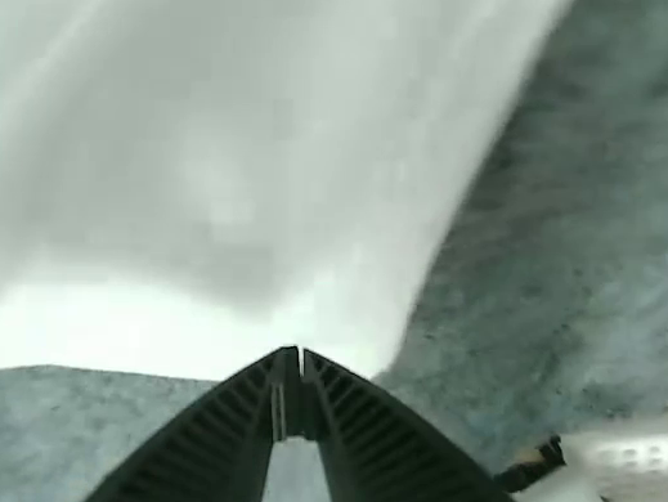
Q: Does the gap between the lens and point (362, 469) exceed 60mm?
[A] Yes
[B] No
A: A
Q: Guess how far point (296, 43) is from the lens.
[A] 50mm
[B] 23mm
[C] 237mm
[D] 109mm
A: D
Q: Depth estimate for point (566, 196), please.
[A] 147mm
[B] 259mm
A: A
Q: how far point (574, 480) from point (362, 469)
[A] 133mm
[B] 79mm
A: A
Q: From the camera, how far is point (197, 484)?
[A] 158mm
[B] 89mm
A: B
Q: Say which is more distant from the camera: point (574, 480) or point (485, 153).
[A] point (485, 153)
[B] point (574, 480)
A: B
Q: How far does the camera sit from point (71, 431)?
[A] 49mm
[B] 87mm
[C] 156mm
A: C
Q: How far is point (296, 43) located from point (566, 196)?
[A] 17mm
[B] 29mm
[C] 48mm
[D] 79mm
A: D
